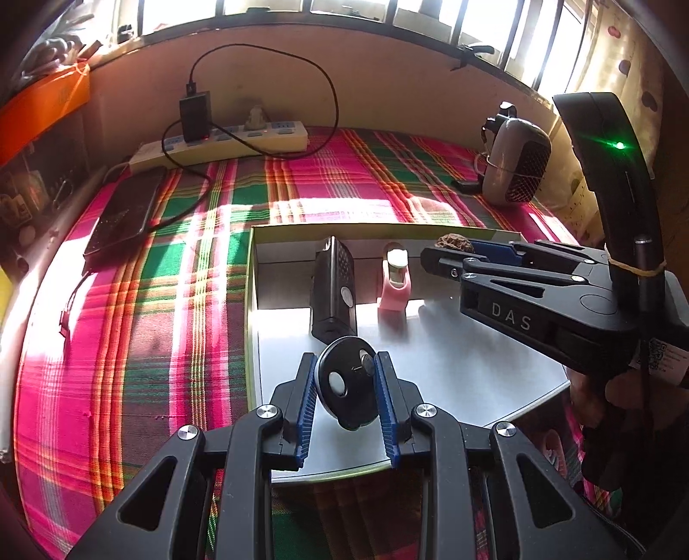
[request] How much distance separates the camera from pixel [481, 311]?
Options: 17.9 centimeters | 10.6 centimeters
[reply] 10.6 centimeters
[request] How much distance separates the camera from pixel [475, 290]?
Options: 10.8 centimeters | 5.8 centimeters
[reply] 10.8 centimeters
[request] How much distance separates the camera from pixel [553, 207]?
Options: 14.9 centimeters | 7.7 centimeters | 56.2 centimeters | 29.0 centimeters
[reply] 56.2 centimeters
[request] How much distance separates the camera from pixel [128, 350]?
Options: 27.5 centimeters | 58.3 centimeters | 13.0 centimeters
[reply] 13.0 centimeters
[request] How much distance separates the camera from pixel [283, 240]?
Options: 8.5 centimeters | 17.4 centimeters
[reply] 17.4 centimeters
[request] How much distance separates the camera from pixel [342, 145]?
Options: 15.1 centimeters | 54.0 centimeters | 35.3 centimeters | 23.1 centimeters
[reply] 35.3 centimeters
